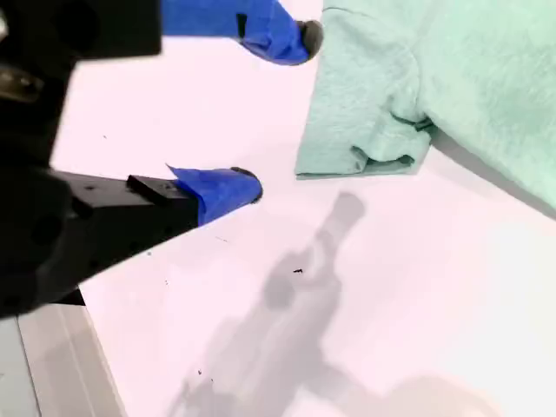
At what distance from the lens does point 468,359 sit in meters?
0.112

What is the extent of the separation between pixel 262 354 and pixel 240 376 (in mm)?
19

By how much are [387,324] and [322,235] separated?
0.146ft

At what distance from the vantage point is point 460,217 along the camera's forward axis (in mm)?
121

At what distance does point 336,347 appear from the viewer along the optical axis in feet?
0.460

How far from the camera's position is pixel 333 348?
0.141 meters

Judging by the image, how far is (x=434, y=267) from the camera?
0.123 meters

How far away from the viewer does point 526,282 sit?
0.348 ft

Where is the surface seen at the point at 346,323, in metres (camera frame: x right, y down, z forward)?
(0.027, 0.045, 0.139)

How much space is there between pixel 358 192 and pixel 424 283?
45mm

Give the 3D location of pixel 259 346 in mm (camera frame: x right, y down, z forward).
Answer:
(-10, 64, 164)

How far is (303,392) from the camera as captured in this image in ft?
0.479

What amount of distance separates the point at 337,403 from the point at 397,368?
0.099 feet

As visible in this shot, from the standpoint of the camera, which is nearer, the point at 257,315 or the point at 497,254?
the point at 497,254

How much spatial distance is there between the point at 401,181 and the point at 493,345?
6.4 centimetres

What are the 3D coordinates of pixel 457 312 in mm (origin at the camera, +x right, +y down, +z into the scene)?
(60, 34, 116)

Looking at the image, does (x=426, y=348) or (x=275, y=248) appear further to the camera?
(x=275, y=248)

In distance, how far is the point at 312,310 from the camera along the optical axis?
0.149 m

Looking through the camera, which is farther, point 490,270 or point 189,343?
point 189,343

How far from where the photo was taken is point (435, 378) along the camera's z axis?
0.383 ft

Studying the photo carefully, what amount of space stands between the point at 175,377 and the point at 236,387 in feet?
0.156
